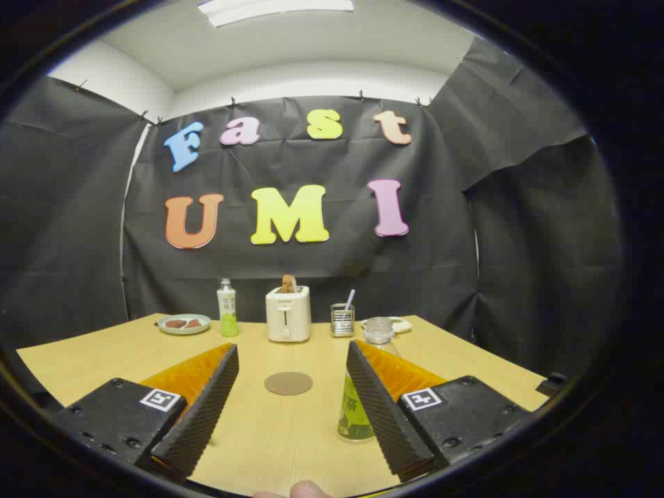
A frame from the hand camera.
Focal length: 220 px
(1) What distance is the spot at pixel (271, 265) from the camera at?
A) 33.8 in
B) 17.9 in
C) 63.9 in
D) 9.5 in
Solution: A
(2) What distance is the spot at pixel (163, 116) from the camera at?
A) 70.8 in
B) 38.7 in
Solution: B
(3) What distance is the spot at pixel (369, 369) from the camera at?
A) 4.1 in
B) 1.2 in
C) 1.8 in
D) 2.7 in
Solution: A
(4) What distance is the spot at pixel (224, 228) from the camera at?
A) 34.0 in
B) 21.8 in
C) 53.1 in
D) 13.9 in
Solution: A
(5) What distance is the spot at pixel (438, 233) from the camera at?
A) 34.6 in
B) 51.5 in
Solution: A
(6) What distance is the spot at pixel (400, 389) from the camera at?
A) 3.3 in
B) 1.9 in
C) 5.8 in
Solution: A
